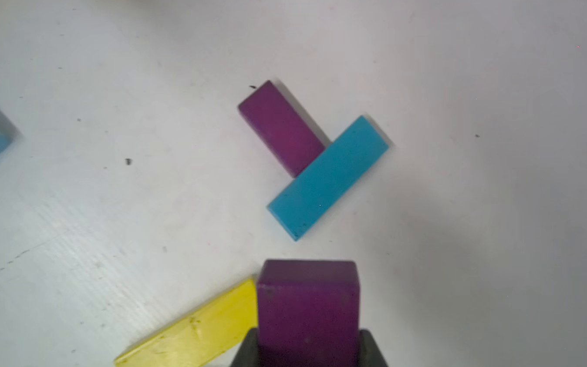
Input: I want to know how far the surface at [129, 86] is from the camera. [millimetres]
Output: 208 mm.
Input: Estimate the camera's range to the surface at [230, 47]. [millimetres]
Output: 217 mm.
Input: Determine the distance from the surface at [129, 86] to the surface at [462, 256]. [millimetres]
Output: 267 mm.
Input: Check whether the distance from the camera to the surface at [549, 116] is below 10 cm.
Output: No.
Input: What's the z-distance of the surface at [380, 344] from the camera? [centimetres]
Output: 20.5 cm.
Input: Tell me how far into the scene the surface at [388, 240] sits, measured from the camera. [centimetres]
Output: 21.3 cm.
